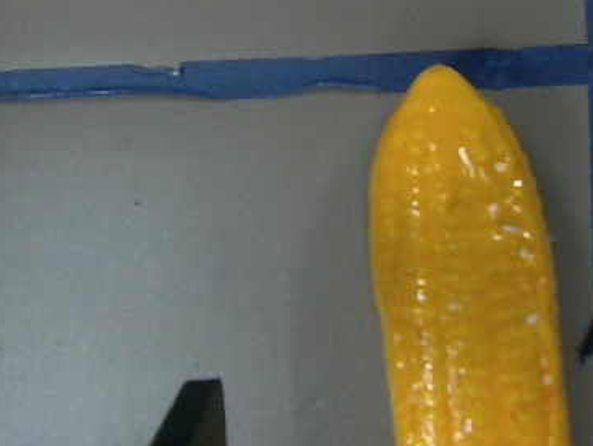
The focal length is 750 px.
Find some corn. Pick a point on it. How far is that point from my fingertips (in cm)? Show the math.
Where the fingertips would meet: pixel (441, 401), depth ≈ 16.0 cm
Corn: pixel (462, 253), depth ≈ 15.2 cm
Forward = object depth − fingertip depth = 15.2 − 16.0 = -0.8 cm
Right of the fingertips ≈ 0.4 cm
Down from the fingertips ≈ -3.3 cm
Straight-line distance = √(forward² + right² + down²) = √((-0.8)² + 0.4² + (-3.3)²) = 3.4 cm
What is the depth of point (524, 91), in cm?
18.3
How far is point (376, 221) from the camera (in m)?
0.163
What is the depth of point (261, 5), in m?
0.184
